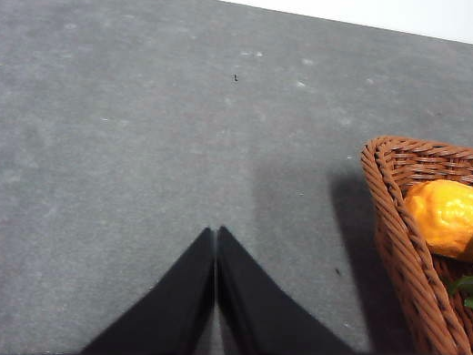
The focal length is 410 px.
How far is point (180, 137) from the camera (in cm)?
36.6
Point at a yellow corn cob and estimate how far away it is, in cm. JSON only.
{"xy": [452, 211], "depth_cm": 24.9}
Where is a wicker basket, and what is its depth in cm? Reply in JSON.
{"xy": [447, 329], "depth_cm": 17.4}
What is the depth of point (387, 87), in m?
0.526
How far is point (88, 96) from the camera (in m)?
0.396
